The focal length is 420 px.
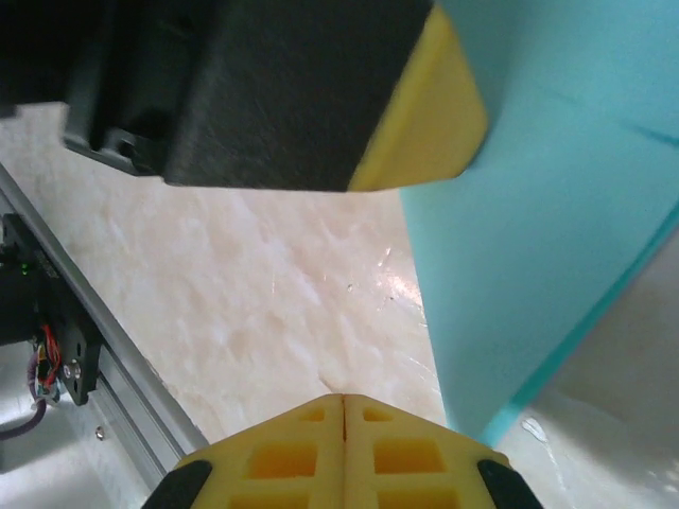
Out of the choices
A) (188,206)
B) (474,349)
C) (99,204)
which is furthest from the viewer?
(99,204)

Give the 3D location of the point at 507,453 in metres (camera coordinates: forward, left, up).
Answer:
(0.110, -0.045, -0.052)

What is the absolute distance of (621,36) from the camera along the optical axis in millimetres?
85

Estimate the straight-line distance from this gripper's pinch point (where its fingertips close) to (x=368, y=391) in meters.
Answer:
0.05

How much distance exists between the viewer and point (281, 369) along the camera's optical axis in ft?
0.55

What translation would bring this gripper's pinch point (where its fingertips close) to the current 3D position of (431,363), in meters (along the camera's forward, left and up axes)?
(0.029, -0.026, 0.005)

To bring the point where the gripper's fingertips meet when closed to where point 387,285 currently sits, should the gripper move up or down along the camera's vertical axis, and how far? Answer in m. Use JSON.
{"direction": "up", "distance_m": 0.027}

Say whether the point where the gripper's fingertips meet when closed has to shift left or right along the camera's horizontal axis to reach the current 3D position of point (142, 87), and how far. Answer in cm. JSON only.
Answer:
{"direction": "left", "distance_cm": 3.9}

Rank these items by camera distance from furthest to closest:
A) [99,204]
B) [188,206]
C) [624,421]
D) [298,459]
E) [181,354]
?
[99,204] > [181,354] > [188,206] > [624,421] > [298,459]

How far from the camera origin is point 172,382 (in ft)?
0.74

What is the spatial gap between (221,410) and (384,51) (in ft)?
0.59

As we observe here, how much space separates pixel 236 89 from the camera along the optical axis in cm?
7.0

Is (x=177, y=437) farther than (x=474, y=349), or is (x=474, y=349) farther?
(x=177, y=437)

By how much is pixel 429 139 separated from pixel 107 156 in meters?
0.07

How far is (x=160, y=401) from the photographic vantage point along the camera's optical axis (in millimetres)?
240

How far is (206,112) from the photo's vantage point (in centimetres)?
7.1

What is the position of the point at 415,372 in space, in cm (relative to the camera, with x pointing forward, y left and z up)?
(12.6, -2.3, -3.4)

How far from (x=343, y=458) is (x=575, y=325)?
65 mm

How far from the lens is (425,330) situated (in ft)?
0.40

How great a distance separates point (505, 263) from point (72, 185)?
11.71 inches

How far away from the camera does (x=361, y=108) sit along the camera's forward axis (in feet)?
0.24

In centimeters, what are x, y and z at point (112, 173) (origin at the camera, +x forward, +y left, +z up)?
(24.5, 13.4, 5.1)

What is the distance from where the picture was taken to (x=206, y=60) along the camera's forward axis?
6.8cm

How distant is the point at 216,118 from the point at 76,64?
28 mm

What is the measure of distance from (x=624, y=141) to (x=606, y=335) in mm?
42

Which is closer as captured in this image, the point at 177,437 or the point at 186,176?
the point at 186,176

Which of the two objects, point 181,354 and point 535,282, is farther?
point 181,354
